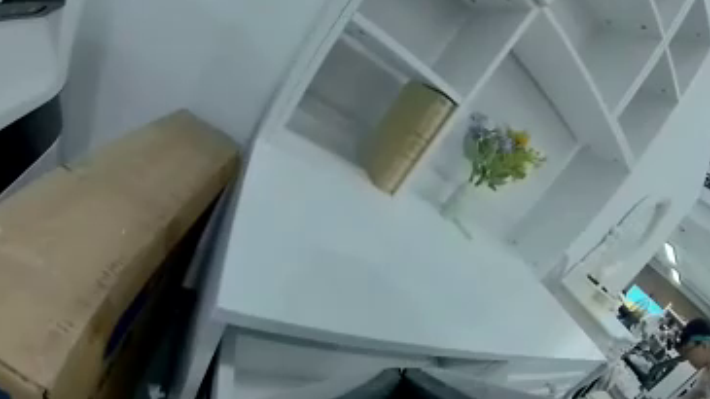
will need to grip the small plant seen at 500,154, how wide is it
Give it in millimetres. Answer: 210 mm
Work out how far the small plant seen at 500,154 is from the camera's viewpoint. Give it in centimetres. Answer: 77.5 cm
